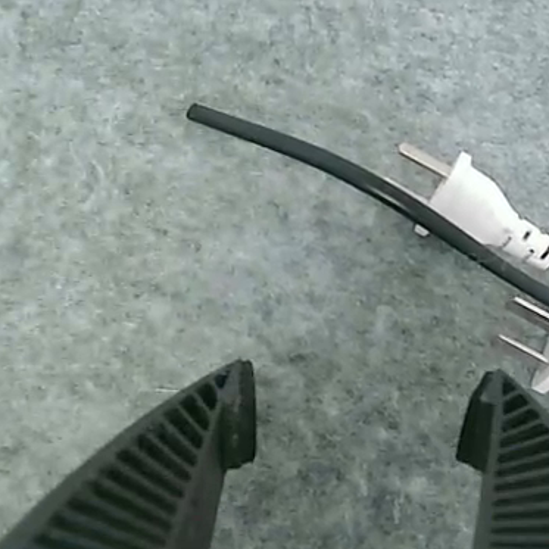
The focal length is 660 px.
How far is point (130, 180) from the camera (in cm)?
18.6
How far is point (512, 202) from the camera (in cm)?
20.4
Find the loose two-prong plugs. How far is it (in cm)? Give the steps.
Location: (479, 206)
Edge pixels: (413, 146), (542, 269)
Size in the image = √((542 - 413)² + (269 - 146)²) = 178 px
True size ≈ 5.0 cm
Distance = focal length × true size / size in the image = 660 × 5.0 / 178 = 18.5 cm
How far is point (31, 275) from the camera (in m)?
0.171
